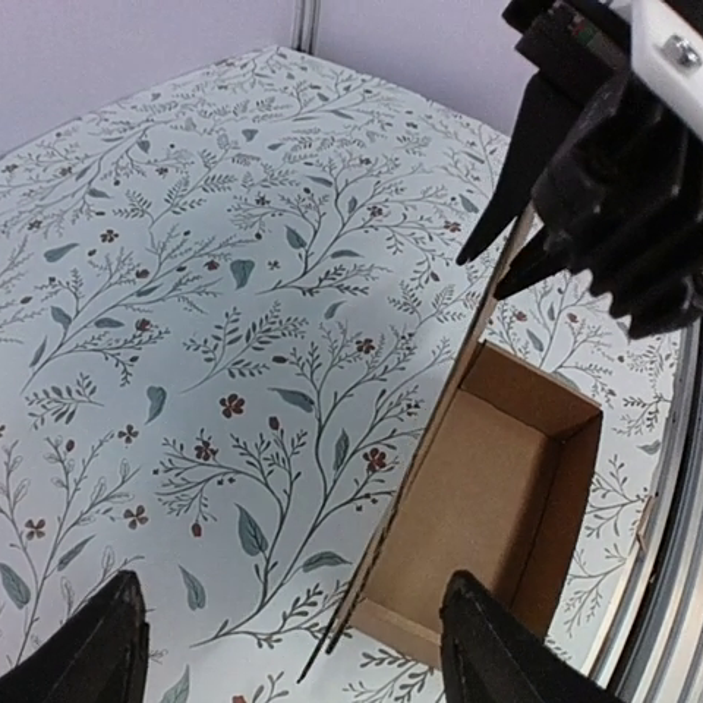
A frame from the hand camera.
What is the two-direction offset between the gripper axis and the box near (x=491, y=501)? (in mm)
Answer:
122 millimetres right, then 122 millimetres down
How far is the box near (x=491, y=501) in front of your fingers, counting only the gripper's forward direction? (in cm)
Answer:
About 15.5 centimetres
